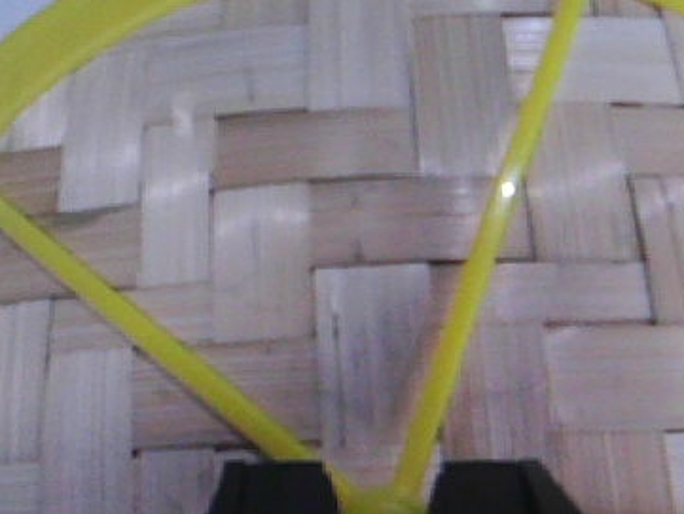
I want to know how far the spot at x=126, y=321 is from the camera.
Answer:
About 14.6 cm.
how far apart the spot at x=126, y=321 and the spot at x=624, y=315
Answer:
About 7.7 cm.
Could you estimate how far the spot at x=55, y=122 is from the camera?
Answer:
About 16.1 cm.
Determine whether the spot at x=624, y=315 is positioned at a distance of less than 30 cm from the camera.
Answer:
Yes.
How far off is the spot at x=158, y=154 from whoever took this picture?
Answer:
About 15.6 cm.
distance from the spot at x=55, y=122 to the spot at x=158, y=154?
Answer:
About 1.9 cm.
